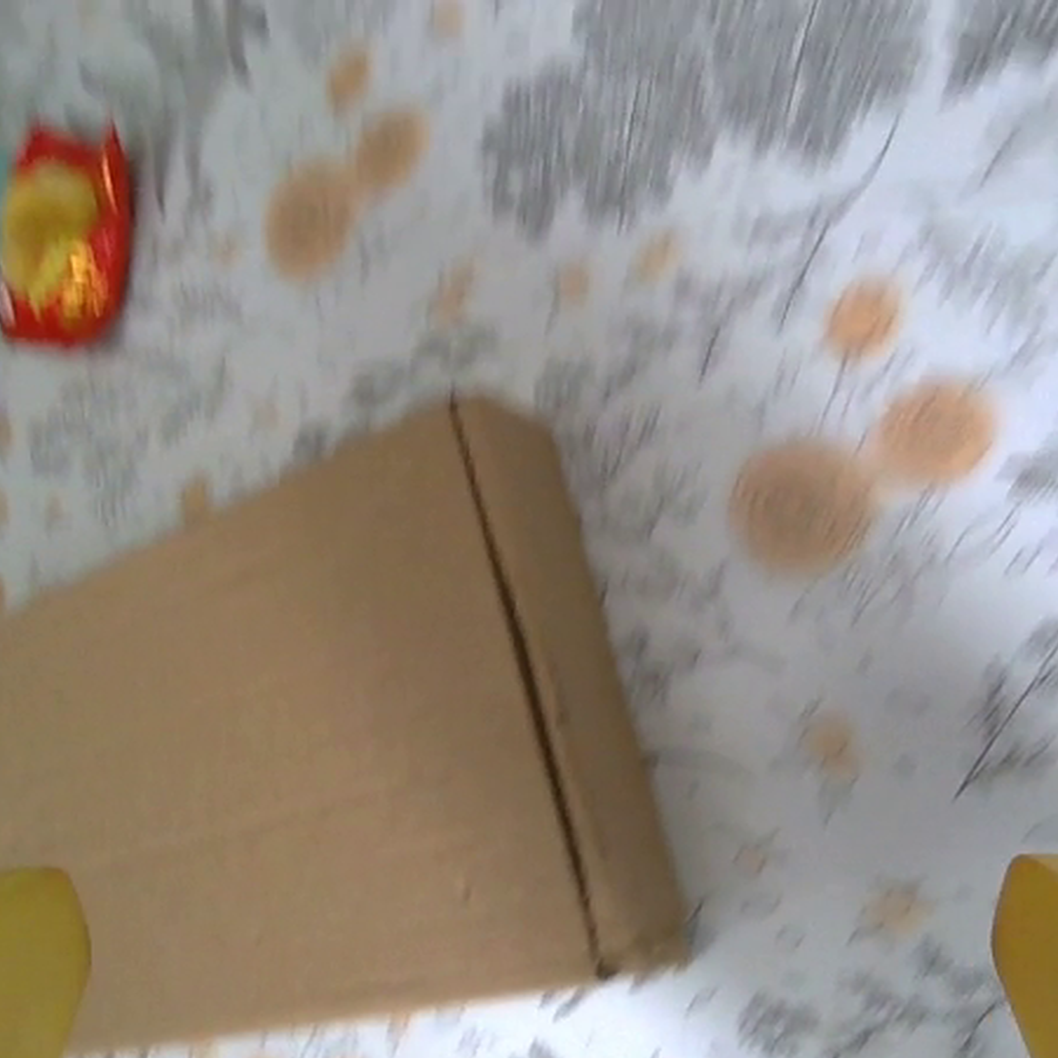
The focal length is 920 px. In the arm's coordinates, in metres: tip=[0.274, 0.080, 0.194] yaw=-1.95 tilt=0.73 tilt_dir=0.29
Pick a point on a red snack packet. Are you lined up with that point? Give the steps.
Red snack packet: at (78, 310)
Spot straight below the gripper: (851, 752)
Error right in the image ≈ -0.302 m
Error up in the image ≈ 0.178 m
Image right, in the arm's axes = (cos(yaw), sin(yaw)) = (cos(-1.95), sin(-1.95)) = (-0.370, -0.929)
Image up, in the arm's axes = (-sin(yaw), cos(yaw)) = (0.929, -0.370)
Move = error right · image right + error up · image up = -0.302 · (-0.370, -0.929) + 0.178 · (0.929, -0.370) = (0.277, 0.215) m
Target = tip + move = (0.274, 0.080) + (0.277, 0.215) = (0.551, 0.295) m
Distance to move = √(0.277² + 0.215²) = 0.351 m
Lined up (within 0.02 m)? 0.351 ≥ 0.02, so no
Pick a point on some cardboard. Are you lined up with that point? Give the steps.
Cardboard: at (317, 744)
Spot straight below the gripper: (851, 752)
Error right in the image ≈ -0.140 m
Error up in the image ≈ 0.002 m
Image right, in the arm's axes = (cos(yaw), sin(yaw)) = (cos(-1.95), sin(-1.95)) = (-0.370, -0.929)
Image up, in the arm's axes = (-sin(yaw), cos(yaw)) = (0.929, -0.370)
Move = error right · image right + error up · image up = -0.140 · (-0.370, -0.929) + 0.002 · (0.929, -0.370) = (0.054, 0.129) m
Target = tip + move = (0.274, 0.080) + (0.054, 0.129) = (0.328, 0.209) m
Distance to move = √(0.054² + 0.129²) = 0.140 m
Lined up (within 0.02 m)? 0.140 ≥ 0.02, so no
